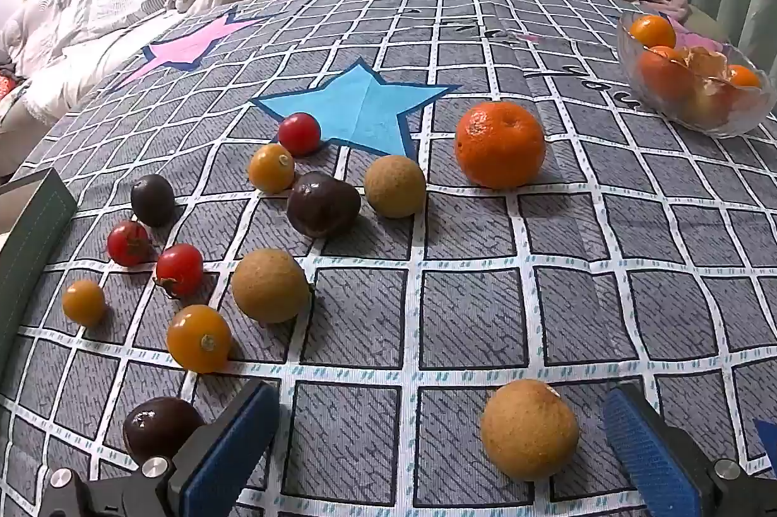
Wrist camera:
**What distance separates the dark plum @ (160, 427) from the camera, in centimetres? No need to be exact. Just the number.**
8

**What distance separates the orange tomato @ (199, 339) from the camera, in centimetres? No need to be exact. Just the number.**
11

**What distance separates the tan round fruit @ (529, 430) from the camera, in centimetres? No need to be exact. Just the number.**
9

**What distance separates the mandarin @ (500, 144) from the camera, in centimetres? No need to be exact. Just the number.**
15

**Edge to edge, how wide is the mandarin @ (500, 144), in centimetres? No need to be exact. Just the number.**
4

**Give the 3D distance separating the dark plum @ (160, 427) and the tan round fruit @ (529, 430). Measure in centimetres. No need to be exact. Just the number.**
10

